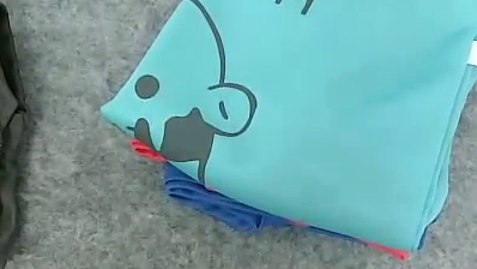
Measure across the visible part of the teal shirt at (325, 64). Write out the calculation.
Real span: about 13.4 cm
Endpoints: (177, 4), (459, 118)
Span in the image = sqrt((459 - 177)^2 + (118 - 4)^2) = 304 px
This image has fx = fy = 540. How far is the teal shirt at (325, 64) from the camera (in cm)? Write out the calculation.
Distance = focal length * real span / span in the image = 540 * 13.4 / 304 = 23.8 cm
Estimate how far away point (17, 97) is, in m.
0.27
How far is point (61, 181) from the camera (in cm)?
26.9
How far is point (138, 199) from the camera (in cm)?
27.6
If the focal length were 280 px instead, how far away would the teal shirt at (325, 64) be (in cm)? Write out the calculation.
Distance = focal length * real span / span in the image = 280 * 13.4 / 304 = 12.3 cm
